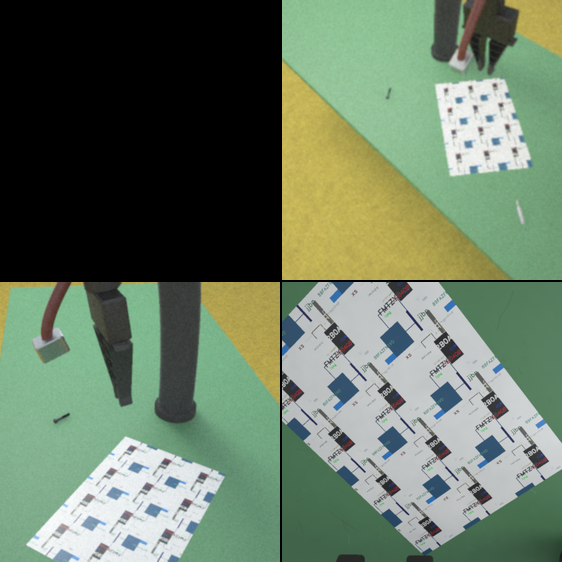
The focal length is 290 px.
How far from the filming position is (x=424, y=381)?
28.8 centimetres

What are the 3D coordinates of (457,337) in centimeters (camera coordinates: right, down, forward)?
(3.3, -7.8, 27.3)

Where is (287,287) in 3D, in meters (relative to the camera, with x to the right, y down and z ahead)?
(-0.122, -0.122, 0.265)

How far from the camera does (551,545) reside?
0.351 m

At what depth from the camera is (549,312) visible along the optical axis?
0.859ft

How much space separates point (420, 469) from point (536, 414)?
135 mm

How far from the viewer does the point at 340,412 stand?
0.304 m

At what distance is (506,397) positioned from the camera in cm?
29.0

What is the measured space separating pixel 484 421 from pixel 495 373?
50 mm

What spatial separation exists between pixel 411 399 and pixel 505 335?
107 mm

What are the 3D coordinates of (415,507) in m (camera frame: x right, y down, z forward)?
(-0.007, 0.099, 0.340)

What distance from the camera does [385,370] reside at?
286mm

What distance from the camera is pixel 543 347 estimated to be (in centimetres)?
27.2

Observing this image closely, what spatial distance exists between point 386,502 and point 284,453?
0.127m

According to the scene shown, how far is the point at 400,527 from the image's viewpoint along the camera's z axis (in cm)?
35.1

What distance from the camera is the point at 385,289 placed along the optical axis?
26.1 cm

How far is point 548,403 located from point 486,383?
0.214ft
